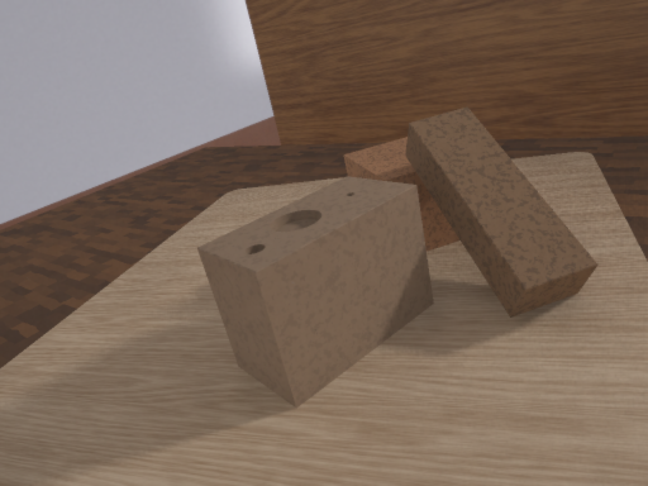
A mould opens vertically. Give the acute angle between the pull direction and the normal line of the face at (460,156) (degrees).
31
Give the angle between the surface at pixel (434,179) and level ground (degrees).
90
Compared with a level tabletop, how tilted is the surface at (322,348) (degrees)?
90
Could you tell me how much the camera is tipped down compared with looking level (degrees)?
23
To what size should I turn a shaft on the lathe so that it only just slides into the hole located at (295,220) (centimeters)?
3
